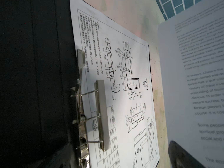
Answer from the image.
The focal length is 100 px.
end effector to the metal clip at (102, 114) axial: 3.3 centimeters
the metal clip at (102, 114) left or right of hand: left
